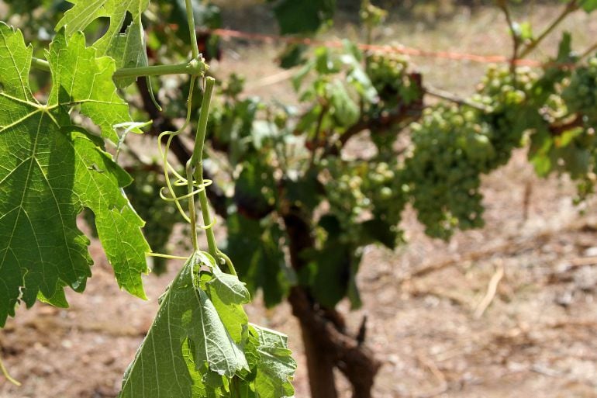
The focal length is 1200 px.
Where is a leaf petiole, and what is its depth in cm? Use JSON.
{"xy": [146, 70], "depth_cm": 60.2}
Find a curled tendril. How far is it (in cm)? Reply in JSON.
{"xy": [171, 171], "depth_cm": 65.6}
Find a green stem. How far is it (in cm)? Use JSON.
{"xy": [199, 165], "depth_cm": 59.5}
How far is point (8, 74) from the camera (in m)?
0.619
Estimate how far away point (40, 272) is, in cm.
62.6
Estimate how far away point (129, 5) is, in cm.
65.8
